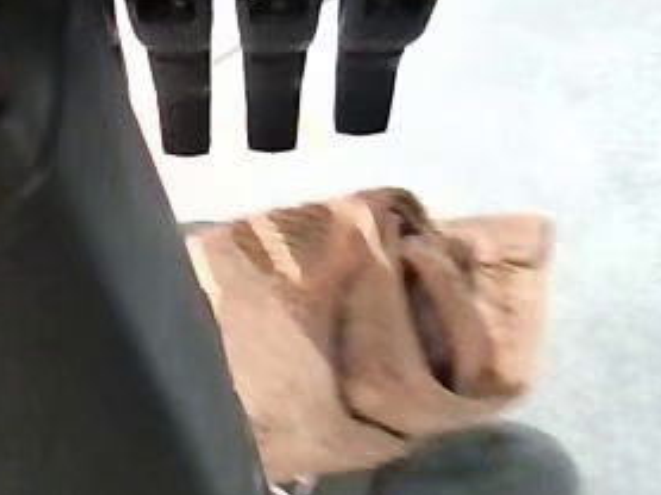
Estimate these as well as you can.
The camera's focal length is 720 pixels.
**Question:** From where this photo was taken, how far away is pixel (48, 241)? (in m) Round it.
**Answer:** 0.06

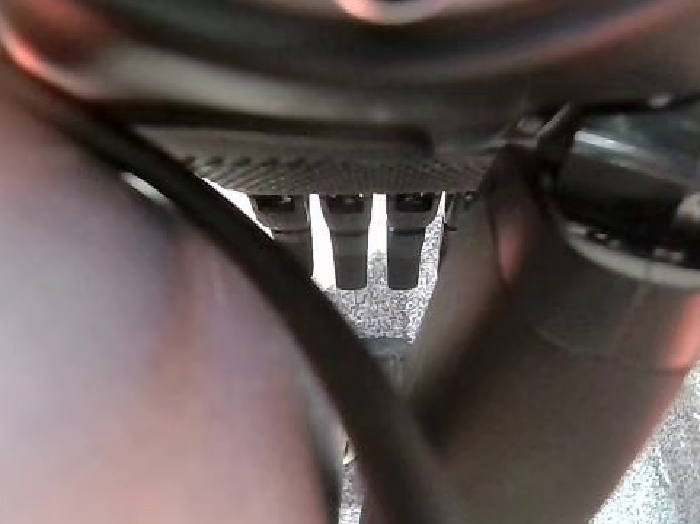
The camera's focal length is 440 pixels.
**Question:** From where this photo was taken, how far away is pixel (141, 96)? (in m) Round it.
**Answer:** 0.07

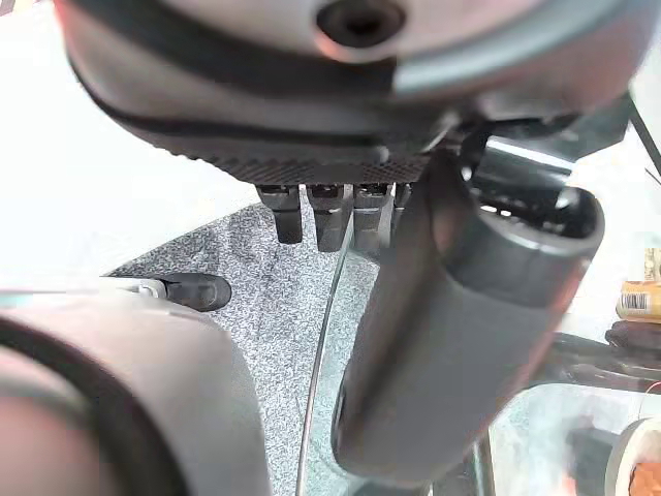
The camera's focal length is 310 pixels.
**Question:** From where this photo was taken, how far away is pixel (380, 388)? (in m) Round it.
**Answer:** 0.09

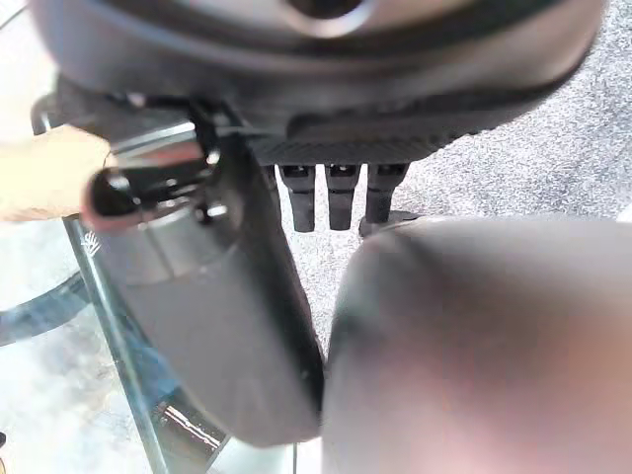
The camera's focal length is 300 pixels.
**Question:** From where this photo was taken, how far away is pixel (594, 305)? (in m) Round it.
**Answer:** 0.06

